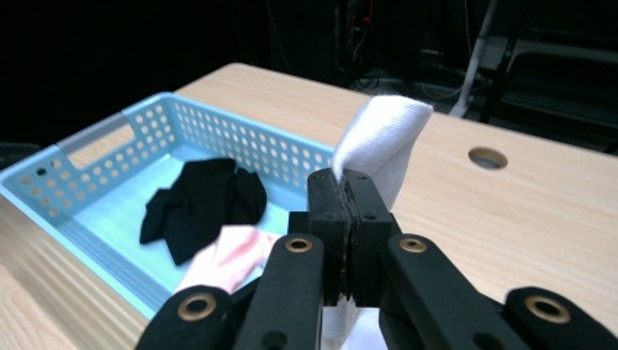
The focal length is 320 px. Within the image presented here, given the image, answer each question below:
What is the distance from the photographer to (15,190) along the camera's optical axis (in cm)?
31.4

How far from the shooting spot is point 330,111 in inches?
20.98

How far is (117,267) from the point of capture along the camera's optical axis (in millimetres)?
317

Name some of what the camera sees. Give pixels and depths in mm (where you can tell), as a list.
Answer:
- white cloth (382, 137)
- black cloth (203, 200): 360 mm
- pink cloth (229, 257): 298 mm
- light blue perforated basket (185, 123): 433 mm

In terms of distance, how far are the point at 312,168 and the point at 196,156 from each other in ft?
0.638

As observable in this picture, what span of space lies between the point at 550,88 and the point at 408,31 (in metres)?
0.776

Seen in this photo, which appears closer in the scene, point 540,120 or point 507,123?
point 540,120

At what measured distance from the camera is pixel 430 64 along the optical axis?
1977 millimetres

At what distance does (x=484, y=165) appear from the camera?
0.434 meters

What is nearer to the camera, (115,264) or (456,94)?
(115,264)

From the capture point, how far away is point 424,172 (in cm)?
41.0

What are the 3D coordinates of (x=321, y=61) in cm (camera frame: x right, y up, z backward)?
(6.9, 57.0, -158.4)

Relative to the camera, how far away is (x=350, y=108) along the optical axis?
539mm

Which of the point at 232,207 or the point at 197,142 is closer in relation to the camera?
the point at 232,207

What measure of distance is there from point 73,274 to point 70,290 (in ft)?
0.063

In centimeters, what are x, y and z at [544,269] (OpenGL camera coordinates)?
(22.8, -9.0, -30.2)

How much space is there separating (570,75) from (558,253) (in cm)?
104.6

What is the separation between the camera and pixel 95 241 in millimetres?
344
